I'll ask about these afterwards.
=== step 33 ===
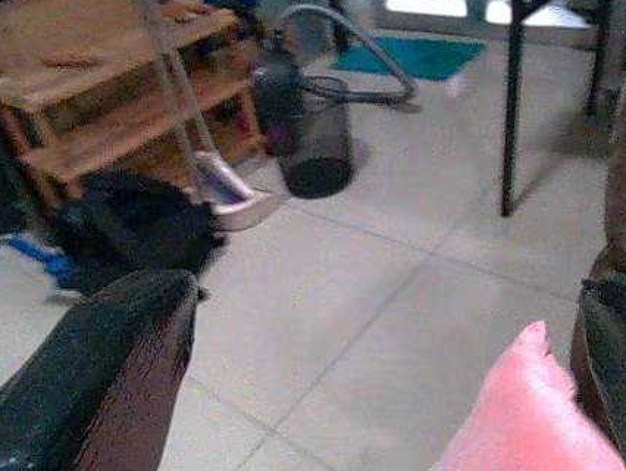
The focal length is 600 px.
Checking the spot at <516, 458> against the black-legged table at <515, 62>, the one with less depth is the spot at <516, 458>.
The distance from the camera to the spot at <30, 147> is 142.5 centimetres.
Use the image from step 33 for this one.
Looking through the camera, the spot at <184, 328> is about 9.8 centimetres away.
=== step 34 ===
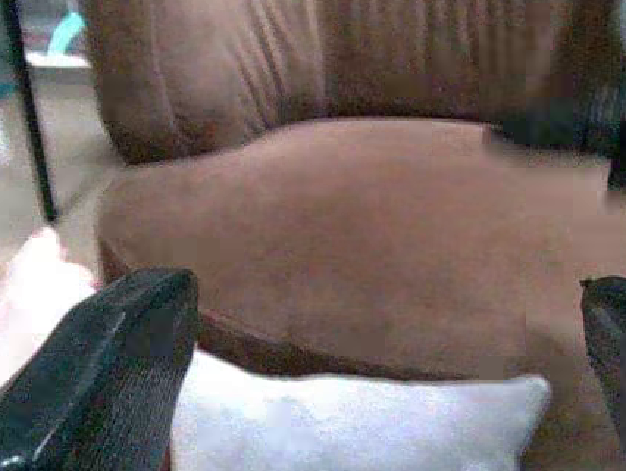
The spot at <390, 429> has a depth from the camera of 39.1 centimetres.
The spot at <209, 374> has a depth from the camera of 40.8 centimetres.
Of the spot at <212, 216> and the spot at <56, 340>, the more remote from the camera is the spot at <212, 216>.
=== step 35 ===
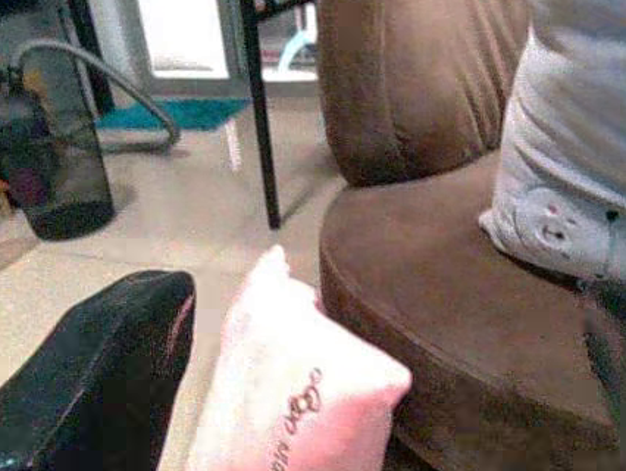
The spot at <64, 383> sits 6.6 centimetres from the camera.
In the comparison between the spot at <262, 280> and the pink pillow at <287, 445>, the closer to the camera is the pink pillow at <287, 445>.
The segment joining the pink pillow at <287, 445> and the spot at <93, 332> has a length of 46.9 centimetres.
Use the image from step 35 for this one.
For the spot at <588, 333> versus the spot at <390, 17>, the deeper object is the spot at <390, 17>.
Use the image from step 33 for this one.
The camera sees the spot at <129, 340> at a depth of 7.4 centimetres.
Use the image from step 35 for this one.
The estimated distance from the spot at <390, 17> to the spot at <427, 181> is 18.3 centimetres.
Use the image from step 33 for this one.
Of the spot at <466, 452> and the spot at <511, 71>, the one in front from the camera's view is the spot at <466, 452>.
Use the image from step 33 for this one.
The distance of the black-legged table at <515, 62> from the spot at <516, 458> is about 81.0 centimetres.
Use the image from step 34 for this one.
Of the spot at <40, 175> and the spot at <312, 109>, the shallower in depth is the spot at <312, 109>.
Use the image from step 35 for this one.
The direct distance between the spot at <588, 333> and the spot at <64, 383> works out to 8.1 centimetres.
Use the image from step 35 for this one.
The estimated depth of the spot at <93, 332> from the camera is 7.4 centimetres.
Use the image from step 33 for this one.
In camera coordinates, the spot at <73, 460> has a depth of 6.2 centimetres.
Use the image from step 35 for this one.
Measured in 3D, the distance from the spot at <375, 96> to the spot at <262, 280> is 23.1 centimetres.
